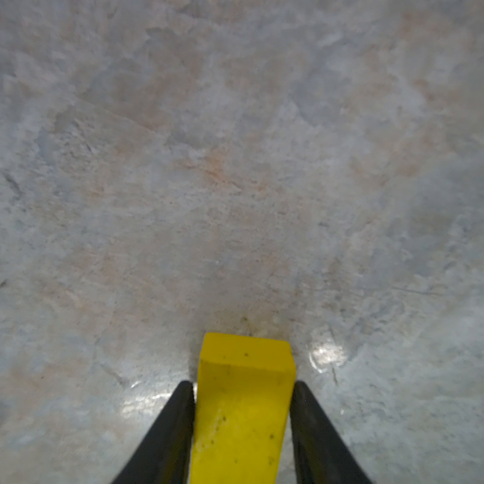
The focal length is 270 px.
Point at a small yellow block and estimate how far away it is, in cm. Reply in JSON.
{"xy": [247, 372], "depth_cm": 8.1}
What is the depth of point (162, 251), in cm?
9.1
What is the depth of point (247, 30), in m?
0.074
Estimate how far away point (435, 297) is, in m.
0.093
